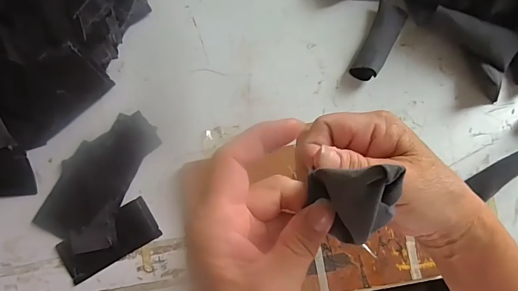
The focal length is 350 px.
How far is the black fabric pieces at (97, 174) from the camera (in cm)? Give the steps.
Edges: (141, 113), (71, 250)
Real size ≈ 18.6 cm
Size in pixels = √((141 − 71)² + (250 − 113)²) = 154 px
Distance = focal length × real size ÷ size in pixels = 350 × 18.6 ÷ 154 = 42.3 cm
